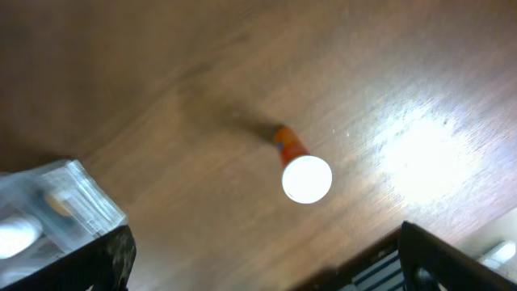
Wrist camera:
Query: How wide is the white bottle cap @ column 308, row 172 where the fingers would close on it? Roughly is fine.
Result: Best guess: 3 cm.
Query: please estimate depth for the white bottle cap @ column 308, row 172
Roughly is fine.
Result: Maybe 18 cm.
